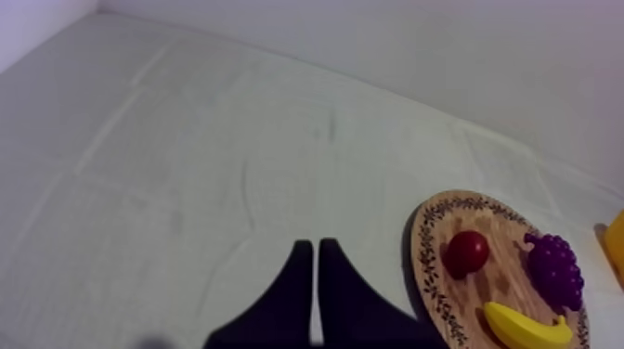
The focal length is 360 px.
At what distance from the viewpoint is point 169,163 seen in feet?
1.271

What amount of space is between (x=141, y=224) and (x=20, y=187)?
0.159m

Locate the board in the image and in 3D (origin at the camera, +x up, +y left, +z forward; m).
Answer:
(437,279), at (-0.108, -0.132, 0.351)

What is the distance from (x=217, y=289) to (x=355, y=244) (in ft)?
0.503

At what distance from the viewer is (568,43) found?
0.553 meters

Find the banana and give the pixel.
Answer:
[525, 328]

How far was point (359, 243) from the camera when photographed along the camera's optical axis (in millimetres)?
380

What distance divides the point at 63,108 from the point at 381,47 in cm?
55.3

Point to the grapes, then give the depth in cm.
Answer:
(555, 270), 36.4 cm

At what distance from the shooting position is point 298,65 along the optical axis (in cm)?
65.1

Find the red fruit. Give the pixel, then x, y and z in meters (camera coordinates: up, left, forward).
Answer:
[467, 252], at (-0.080, -0.166, 0.352)

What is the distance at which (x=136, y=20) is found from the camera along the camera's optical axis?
634mm

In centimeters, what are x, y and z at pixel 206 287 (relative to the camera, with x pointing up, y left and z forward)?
(-9.6, 9.2, 29.6)

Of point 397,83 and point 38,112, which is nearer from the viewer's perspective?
point 38,112

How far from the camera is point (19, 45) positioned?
1.410ft

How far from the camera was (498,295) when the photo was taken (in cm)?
36.5

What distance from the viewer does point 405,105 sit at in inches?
26.18

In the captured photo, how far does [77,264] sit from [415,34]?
643mm

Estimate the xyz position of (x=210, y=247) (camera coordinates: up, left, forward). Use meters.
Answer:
(-0.066, 0.096, 0.325)

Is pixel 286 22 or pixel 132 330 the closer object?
pixel 132 330

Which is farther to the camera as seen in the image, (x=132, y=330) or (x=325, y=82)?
(x=325, y=82)
